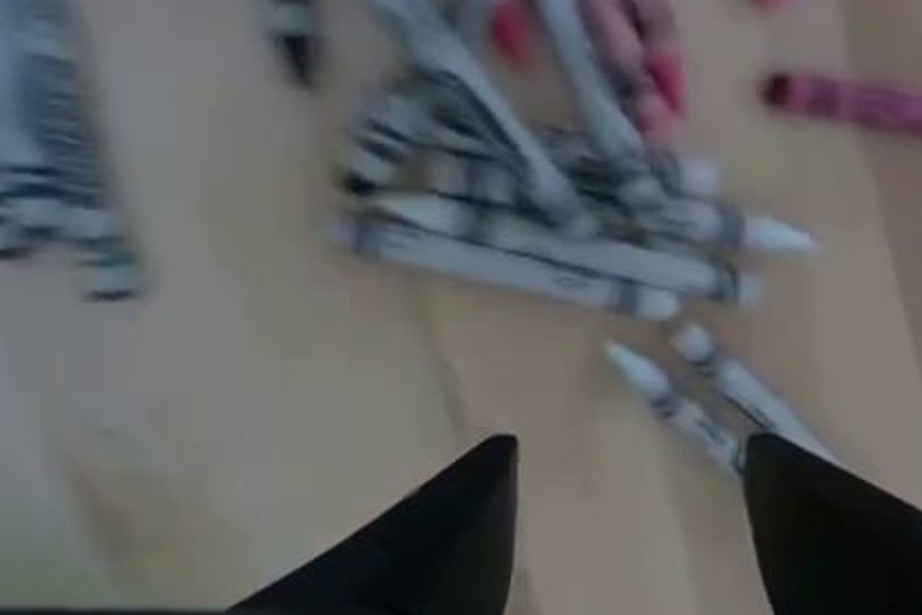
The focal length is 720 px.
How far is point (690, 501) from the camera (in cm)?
19.4
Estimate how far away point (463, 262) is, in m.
0.166
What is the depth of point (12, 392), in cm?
15.7
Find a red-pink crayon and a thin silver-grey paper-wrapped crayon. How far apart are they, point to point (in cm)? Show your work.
Red-pink crayon: pixel (810, 96), depth ~ 16.5 cm
Thin silver-grey paper-wrapped crayon: pixel (381, 240), depth ~ 16.2 cm
Gap across the image ~ 10.3 cm
Depth gap = 16.5 - 16.2 = 0.3 cm
Distance = sqrt(gap across the image**2 + depth gap**2) = sqrt(10.3**2 + 0.3**2) = 10.3 cm
